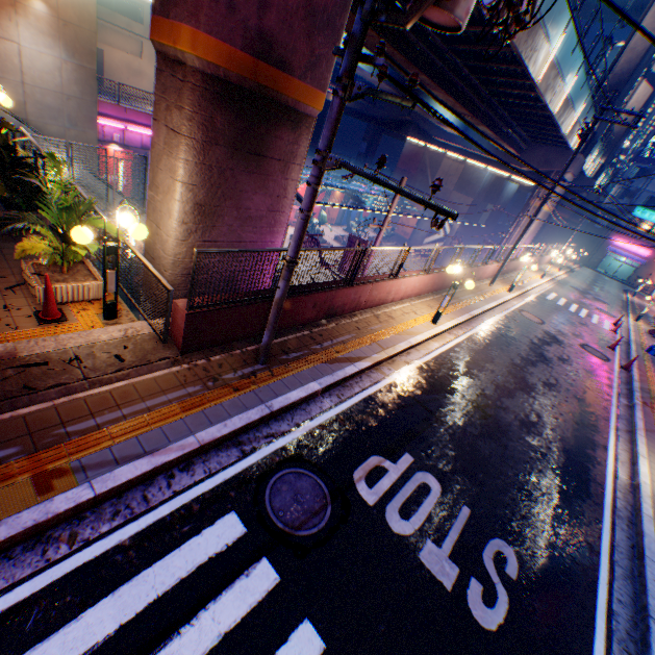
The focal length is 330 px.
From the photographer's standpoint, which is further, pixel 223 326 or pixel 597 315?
pixel 597 315

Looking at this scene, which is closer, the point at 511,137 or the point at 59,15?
the point at 59,15

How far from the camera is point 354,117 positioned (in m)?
39.9

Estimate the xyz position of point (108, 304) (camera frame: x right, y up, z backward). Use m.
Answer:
(-4.07, 0.43, -6.22)

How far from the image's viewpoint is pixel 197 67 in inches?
214

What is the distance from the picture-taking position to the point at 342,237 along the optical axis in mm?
38538

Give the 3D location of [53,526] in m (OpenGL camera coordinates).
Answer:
(-3.15, -2.29, -3.85)

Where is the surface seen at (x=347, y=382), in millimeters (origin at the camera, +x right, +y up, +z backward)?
(465, -1302, -7863)

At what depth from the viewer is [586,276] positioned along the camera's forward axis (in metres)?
42.1

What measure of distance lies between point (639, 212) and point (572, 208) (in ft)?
62.6

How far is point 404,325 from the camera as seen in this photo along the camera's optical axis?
11113 mm

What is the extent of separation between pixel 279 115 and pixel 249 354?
5017mm

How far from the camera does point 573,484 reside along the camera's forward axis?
7.54m

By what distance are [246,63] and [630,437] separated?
1413cm

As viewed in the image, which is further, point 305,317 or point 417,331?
point 417,331

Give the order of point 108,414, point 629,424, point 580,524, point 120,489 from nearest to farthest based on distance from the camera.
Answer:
1. point 120,489
2. point 108,414
3. point 580,524
4. point 629,424

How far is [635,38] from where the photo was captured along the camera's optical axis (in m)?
23.4

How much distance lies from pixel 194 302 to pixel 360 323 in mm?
5463

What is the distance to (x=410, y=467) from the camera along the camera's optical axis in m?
6.38

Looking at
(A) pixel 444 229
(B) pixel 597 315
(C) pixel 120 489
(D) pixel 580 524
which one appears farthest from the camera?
(A) pixel 444 229

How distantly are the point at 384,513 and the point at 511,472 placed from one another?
141 inches

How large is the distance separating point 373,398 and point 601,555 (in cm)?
501

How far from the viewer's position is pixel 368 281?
10.0 metres
